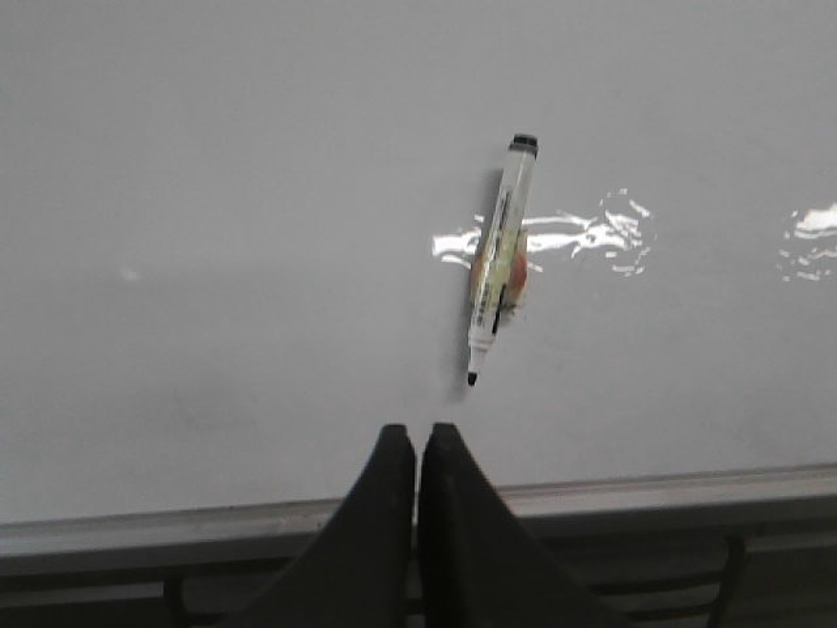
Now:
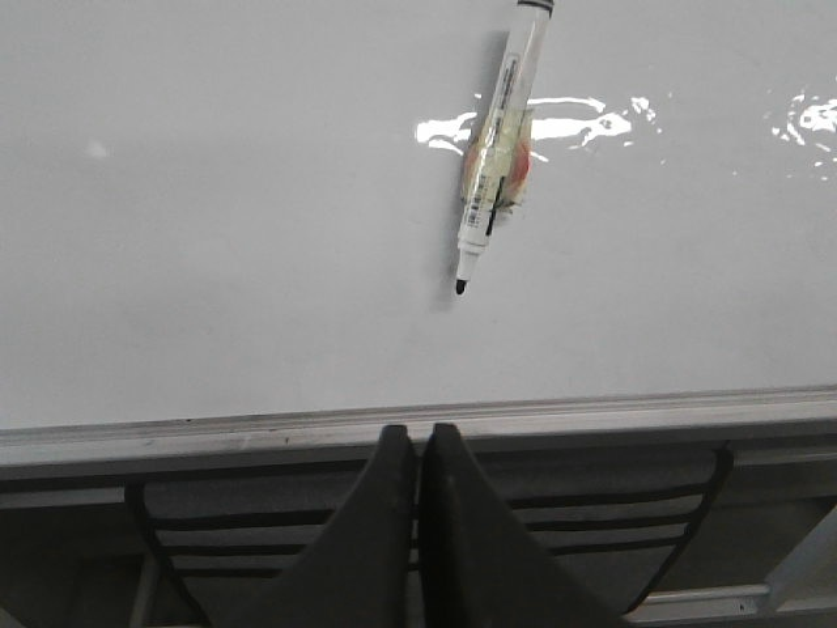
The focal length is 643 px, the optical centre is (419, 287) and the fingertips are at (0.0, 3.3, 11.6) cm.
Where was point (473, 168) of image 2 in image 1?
[478, 278]
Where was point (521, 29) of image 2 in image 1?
[512, 168]
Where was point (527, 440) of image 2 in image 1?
[539, 521]
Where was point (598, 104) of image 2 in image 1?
[583, 222]
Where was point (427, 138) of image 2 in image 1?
[439, 251]
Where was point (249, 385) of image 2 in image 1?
[285, 473]
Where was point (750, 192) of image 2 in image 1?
[725, 293]
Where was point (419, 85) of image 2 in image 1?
[430, 210]
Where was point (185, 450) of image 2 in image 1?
[228, 535]
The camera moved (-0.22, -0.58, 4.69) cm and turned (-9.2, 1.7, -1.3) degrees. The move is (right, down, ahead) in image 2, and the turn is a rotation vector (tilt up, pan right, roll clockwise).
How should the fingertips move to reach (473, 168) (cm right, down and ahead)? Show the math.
Same point in image 1: (478, 278)
Lens distortion: small, but the parallax is too slight for a reliable depth
Estimated depth ≈ 28.8 cm
Right of the camera = (x − centre x) × depth / focal length = (473 − 419) × 28.8 / 643 = 2.4 cm
Down from the camera = (y − centre y) × depth / focal length = (168 − 287) × 28.8 / 643 = -5.3 cm
From the fingertips = (right, down, depth) − fingertips = (2.4, -5.3, 28.8) − (0.0, 3.3, 11.6) = (2.4, -8.6, 17.2) cm
Would the fingertips close on that exact spot? no
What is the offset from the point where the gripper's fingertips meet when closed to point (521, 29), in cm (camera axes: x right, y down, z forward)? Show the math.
Same point in image 1: (512, 168)
Lens distortion: small, but the parallax is too slight for a reliable depth
Estimated depth ≈ 28.3 cm
Right of the camera = (x − centre x) × depth / focal length = (521 − 419) × 28.3 / 643 = 4.5 cm
Down from the camera = (y − centre y) × depth / focal length = (29 − 287) × 28.3 / 643 = -11.4 cm
From the fingertips = (right, down, depth) − fingertips = (4.5, -11.4, 28.3) − (0.0, 3.3, 11.6) = (4.5, -14.7, 16.7) cm
Would the fingertips close on that exact spot? no
